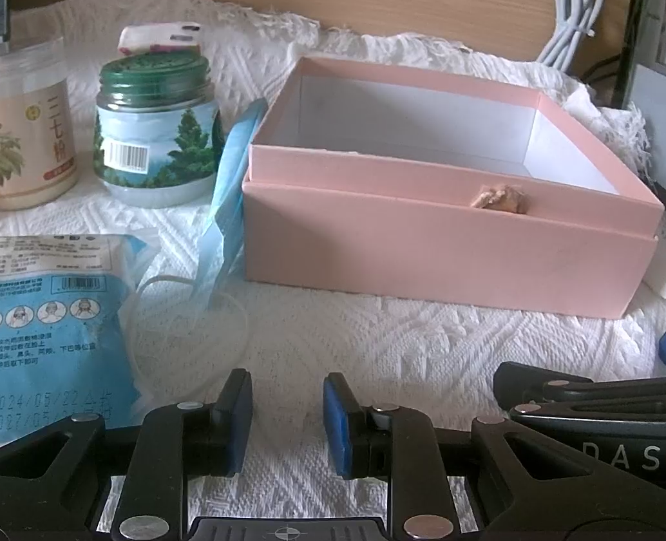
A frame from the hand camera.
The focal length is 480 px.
Prompt: what depth is the blue sealed mask pack at pixel <40, 336> at
No need to be exact.
Response: 115 mm

Prompt: what is distance of the loose blue face mask at pixel <230, 194> to the camera
No need to be exact.
Response: 188 mm

Prompt: Okay, how far behind the point at <457, 210> does the white jar at pixel <20, 130> sit? No need to be exact.
Response: 36 mm

Prompt: Camera distance of the open pink box at pixel <446, 246>? No need to be exact.
Response: 202 mm

Prompt: So how far is the white jar at pixel <20, 130> from the tissue packet at pixel <162, 37>? No need to be exact.
Response: 106 mm

